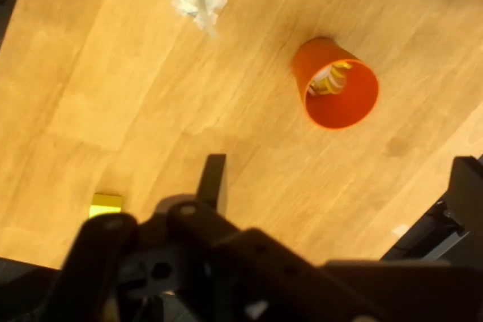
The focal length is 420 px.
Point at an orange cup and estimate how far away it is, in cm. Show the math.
Position in the image: (336, 110)
Endpoints: (293, 59), (368, 113)
Size in the image = √((368 − 293)² + (113 − 59)²) = 92 px
Physical size ≈ 9.9 cm
Depth = focal length × physical size ÷ size in the image = 420 × 9.9 ÷ 92 = 45.2 cm
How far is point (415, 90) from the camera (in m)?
0.515
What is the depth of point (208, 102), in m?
0.474
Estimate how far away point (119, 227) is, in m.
0.105
